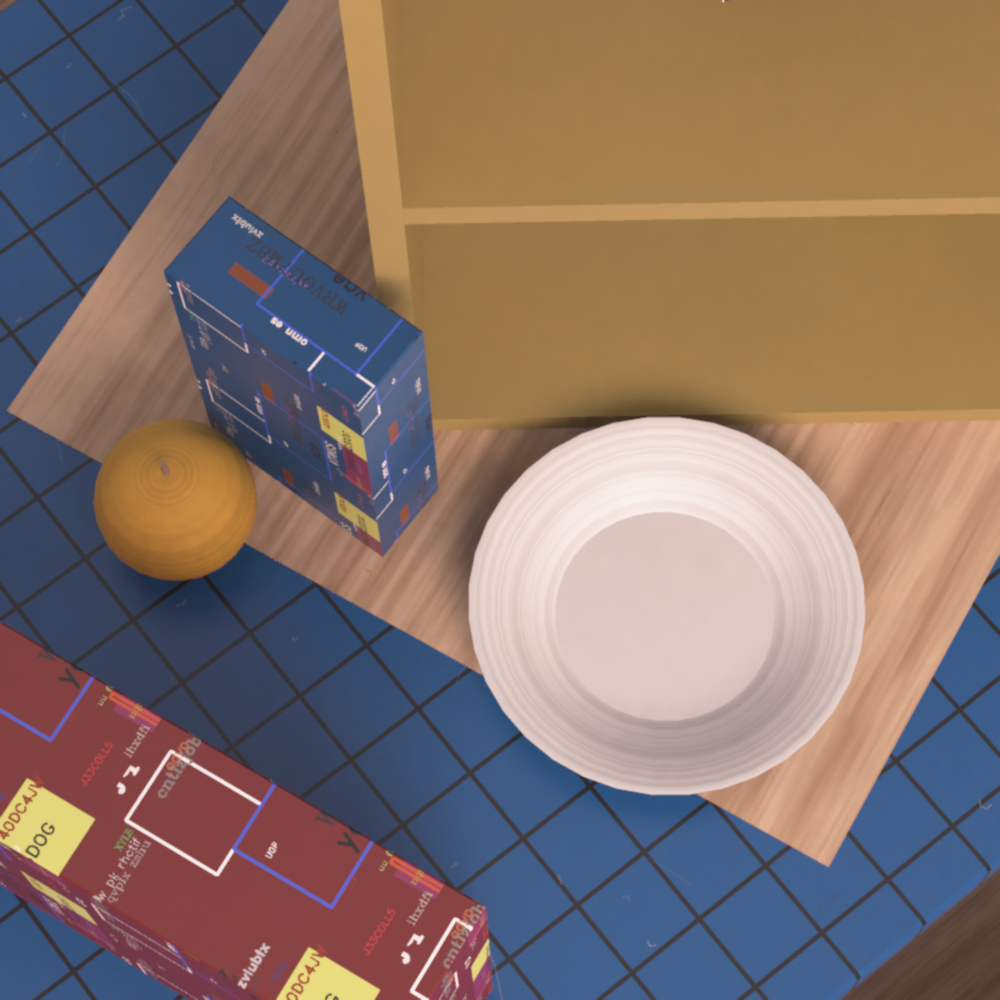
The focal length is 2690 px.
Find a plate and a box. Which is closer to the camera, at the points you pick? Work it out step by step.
Plate: pixel (666, 606), depth ≈ 106.3 cm
Box: pixel (307, 374), depth ≈ 93.2 cm
Depths: 93.2 < 106.3
Closer: box
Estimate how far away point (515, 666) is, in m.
1.043
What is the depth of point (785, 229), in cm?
110.9
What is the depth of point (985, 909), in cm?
183.5
